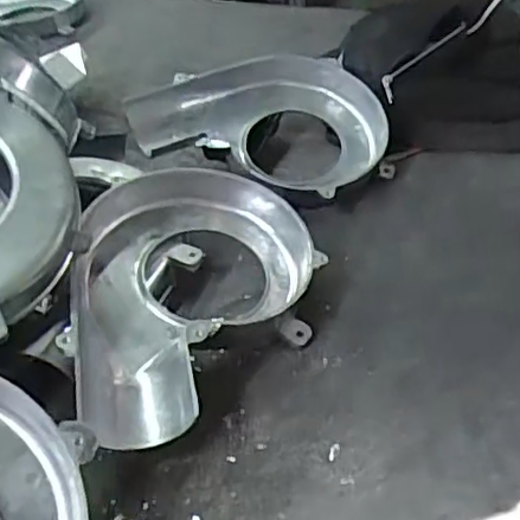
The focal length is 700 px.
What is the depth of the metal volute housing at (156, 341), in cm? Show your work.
Edge pixels: (161, 169), (159, 446)
Actual span ≈ 17.5 cm
Span in pixels = √((161 − 159)² + (446 − 169)²) = 277 px
Distance = focal length × actual span ÷ span in pixels = 700 × 17.5 ÷ 277 = 44.2 cm
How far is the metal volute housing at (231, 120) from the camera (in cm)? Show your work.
Edge pixels: (127, 101), (381, 160)
Actual span ≈ 22.4 cm
Span in pixels = √((381 − 127)² + (160 − 101)²) = 261 px
Distance = focal length × actual span ÷ span in pixels = 700 × 22.4 ÷ 261 = 60.1 cm
